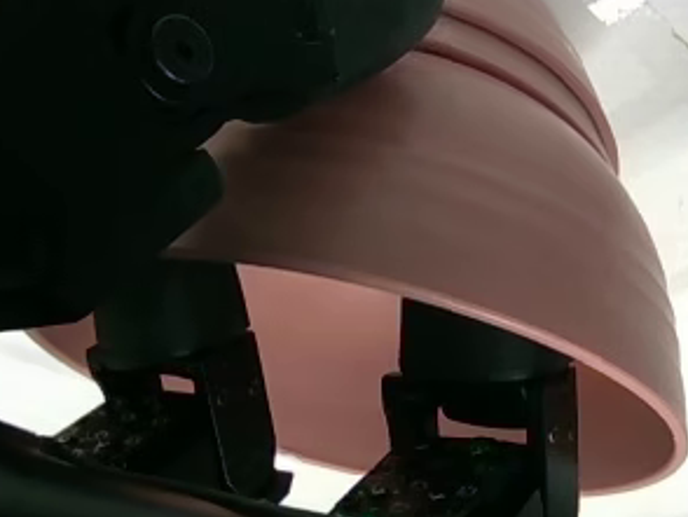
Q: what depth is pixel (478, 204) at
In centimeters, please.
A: 12.3 centimeters
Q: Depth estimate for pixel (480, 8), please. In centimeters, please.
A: 15.6 centimeters
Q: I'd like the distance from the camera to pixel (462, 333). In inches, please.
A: 5.2 inches
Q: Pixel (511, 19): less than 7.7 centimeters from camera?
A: No
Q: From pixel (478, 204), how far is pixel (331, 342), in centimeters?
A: 11.4 centimeters
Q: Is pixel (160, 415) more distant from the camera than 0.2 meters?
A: No
